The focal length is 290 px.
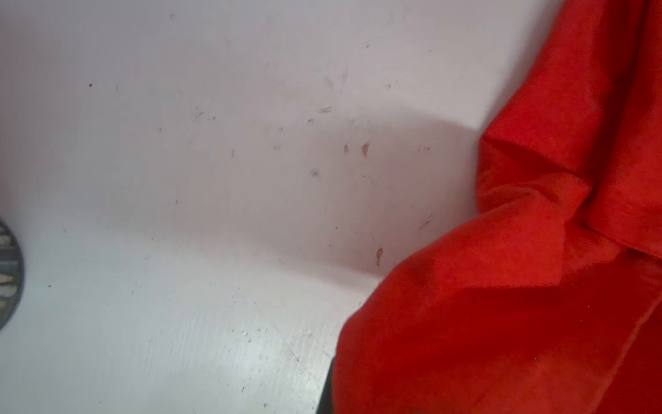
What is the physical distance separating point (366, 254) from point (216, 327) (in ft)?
0.332

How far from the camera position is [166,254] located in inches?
7.28

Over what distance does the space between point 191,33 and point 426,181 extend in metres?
0.173

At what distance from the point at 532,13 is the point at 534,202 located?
0.406 feet

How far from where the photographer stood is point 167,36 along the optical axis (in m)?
0.191

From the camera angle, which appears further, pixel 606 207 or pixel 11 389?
pixel 11 389

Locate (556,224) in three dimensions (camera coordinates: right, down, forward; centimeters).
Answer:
(11.7, 0.9, 14.5)

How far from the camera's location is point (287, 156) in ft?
0.606

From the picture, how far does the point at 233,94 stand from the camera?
188 mm

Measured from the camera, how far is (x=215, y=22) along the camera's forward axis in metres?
0.191

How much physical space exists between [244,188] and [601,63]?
22.2 cm

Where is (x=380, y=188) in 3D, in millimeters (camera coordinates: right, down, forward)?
(31, -11, 181)

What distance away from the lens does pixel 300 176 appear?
0.184m

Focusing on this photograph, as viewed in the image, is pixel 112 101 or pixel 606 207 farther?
pixel 112 101

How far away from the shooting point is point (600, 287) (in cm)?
14.7

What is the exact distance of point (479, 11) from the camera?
7.23 inches

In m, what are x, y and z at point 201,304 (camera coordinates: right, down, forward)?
(-0.079, 0.056, 0.183)

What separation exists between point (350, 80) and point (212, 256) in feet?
0.442

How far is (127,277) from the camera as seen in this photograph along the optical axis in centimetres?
18.5

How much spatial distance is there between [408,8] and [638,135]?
14.5 cm
